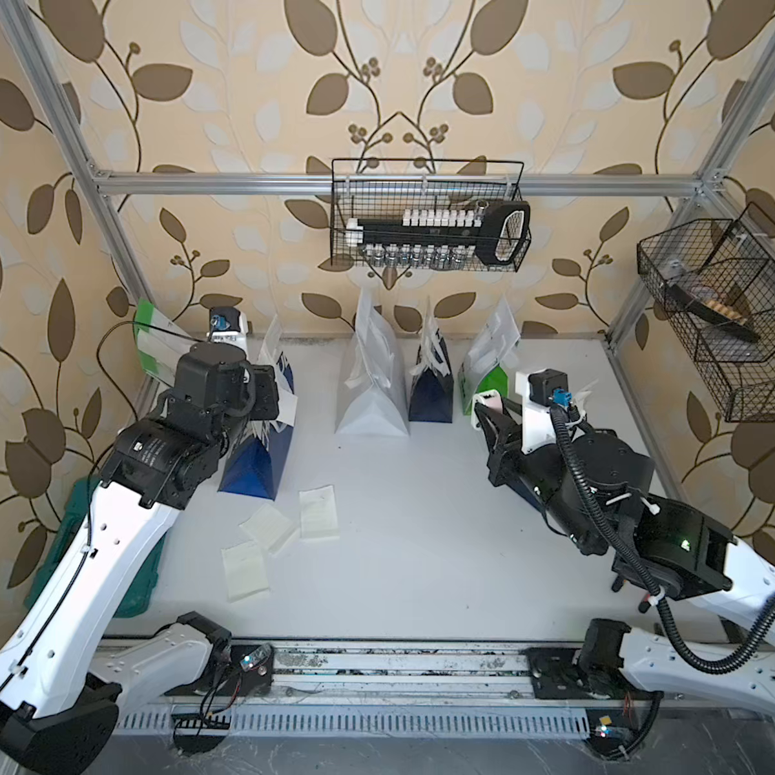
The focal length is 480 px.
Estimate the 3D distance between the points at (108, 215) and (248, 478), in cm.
63.7
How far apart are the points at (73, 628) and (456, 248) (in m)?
0.79
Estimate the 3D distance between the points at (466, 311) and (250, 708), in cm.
94.2
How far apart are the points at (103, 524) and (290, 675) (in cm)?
50.5
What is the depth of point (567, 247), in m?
1.07
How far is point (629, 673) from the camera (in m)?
0.61
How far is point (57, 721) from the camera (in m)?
0.37
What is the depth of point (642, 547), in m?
0.44
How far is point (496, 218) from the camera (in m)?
0.83
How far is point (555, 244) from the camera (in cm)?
106.1
